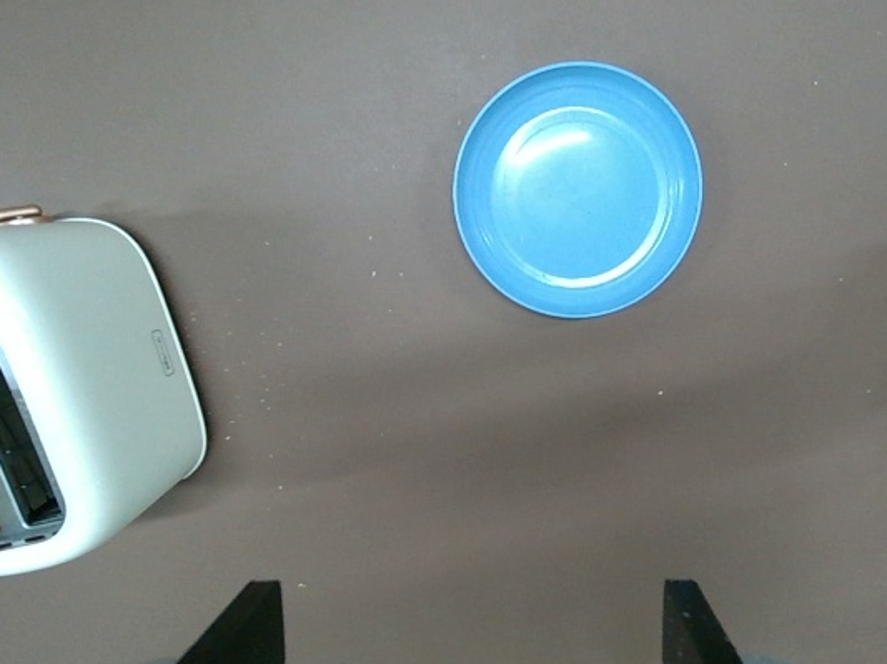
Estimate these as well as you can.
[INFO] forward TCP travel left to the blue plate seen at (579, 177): 37.3 cm
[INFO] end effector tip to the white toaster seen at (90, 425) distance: 36.0 cm
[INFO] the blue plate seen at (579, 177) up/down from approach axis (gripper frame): up 17.0 cm
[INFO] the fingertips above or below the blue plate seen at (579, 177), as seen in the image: below
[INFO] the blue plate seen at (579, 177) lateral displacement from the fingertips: right 6.1 cm
